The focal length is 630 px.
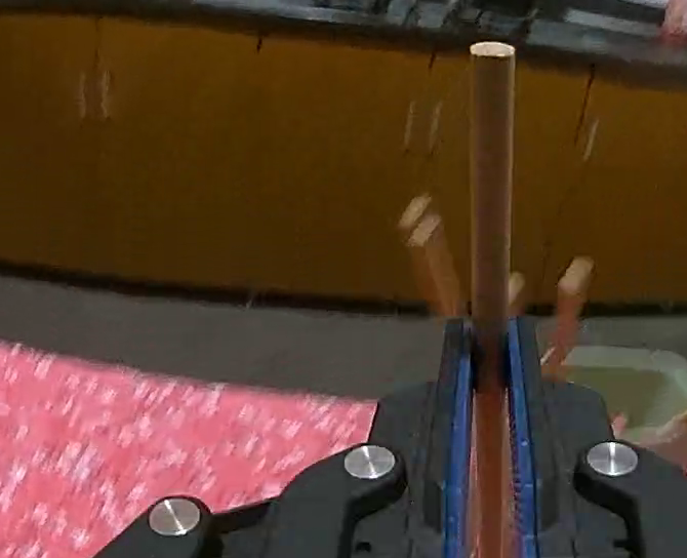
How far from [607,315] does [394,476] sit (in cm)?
181.4

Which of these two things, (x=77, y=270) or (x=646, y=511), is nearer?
(x=646, y=511)

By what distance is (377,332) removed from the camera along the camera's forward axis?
1.601 metres

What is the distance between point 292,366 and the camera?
1.472 metres

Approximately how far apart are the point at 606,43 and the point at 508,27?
277 mm

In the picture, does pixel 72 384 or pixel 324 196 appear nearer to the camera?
pixel 72 384

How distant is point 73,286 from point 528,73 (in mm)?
1287

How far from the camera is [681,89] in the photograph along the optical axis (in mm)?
1324

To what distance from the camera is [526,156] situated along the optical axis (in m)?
1.416

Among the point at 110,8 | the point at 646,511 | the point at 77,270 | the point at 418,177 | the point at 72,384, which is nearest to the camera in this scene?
the point at 646,511

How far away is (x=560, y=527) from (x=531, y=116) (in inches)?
55.82

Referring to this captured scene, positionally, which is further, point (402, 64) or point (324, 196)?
point (324, 196)

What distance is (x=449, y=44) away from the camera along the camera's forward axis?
1.278 m

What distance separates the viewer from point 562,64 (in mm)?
1300

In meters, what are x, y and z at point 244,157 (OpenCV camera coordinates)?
(-0.229, -0.267, 1.411)

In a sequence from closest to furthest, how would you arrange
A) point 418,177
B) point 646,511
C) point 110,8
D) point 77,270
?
point 646,511, point 110,8, point 418,177, point 77,270

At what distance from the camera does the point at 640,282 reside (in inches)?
63.83

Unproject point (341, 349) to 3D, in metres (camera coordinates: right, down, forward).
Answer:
(-0.007, 0.170, 1.539)

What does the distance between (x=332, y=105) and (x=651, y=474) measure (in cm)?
134.4

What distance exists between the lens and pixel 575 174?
1442 millimetres

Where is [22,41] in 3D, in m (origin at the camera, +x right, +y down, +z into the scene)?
(-0.774, -0.496, 1.259)

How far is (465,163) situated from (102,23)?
0.893m

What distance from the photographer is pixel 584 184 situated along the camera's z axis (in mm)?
1458
